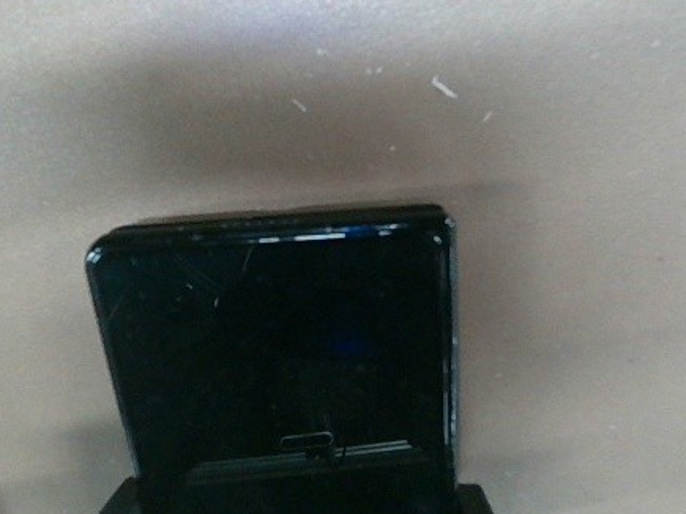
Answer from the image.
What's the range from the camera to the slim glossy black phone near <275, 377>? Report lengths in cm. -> Roughly 12.2 centimetres from the viewpoint.
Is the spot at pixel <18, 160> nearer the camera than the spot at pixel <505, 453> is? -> yes
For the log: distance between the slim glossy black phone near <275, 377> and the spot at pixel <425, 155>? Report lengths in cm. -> Roughly 5.5 centimetres.
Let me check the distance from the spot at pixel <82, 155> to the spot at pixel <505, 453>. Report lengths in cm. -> Somewhere around 12.0 centimetres.
